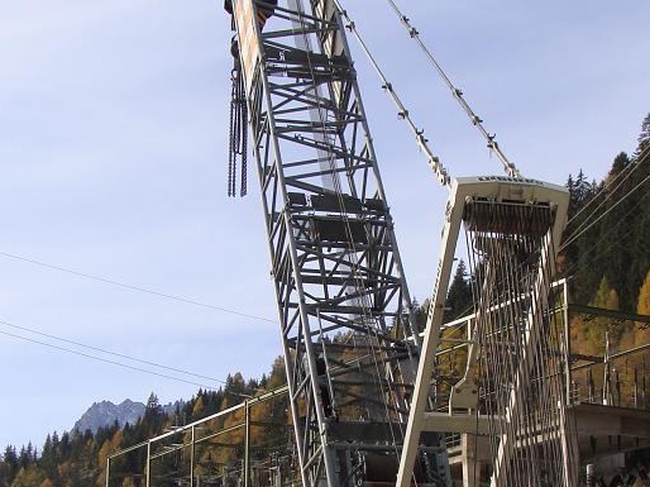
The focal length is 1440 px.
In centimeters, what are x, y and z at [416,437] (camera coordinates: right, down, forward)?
(179, 379, 2803)

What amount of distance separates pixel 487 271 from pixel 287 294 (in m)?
16.5

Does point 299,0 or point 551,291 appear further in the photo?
point 299,0

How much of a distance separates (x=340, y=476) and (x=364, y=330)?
4.91 meters

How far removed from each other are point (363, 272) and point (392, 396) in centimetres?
407

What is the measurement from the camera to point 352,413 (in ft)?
146

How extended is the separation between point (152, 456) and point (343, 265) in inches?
1526

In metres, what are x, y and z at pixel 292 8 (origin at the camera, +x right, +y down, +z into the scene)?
(-1.04, -7.63, 47.29)

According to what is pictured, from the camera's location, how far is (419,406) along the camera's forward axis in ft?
90.1

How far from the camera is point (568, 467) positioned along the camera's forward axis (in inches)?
967

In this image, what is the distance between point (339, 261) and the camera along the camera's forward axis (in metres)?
42.7

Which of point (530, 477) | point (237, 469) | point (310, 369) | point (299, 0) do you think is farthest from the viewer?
point (237, 469)

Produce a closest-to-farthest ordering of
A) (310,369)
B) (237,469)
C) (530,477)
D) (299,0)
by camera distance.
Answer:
(530,477), (310,369), (299,0), (237,469)

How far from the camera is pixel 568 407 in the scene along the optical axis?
2487cm

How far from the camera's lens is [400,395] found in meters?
40.3

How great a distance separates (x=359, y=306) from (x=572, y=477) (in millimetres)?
17628

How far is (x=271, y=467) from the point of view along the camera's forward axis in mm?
69530

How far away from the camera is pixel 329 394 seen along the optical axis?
133ft

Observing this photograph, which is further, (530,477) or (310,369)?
(310,369)

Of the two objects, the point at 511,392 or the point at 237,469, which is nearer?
the point at 511,392

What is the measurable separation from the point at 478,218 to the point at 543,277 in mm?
1639

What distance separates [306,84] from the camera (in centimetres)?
4553

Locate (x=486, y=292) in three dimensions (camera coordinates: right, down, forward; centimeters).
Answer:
(299, 92, 2665)
